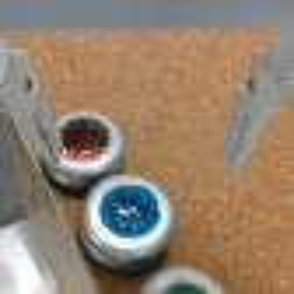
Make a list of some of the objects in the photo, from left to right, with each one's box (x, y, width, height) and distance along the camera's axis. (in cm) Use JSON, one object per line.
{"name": "silver jar with red top", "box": [42, 112, 84, 80], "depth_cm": 30.0}
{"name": "silver jar with blue top", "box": [80, 175, 95, 98], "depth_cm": 25.8}

